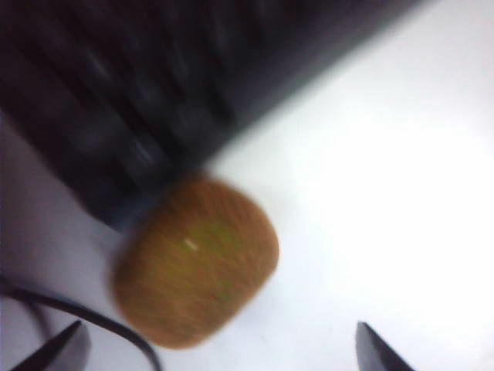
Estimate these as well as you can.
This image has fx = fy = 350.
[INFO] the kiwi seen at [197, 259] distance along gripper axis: 3 centimetres
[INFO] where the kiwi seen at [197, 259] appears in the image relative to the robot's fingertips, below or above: above
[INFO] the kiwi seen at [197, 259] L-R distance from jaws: left 1 centimetre
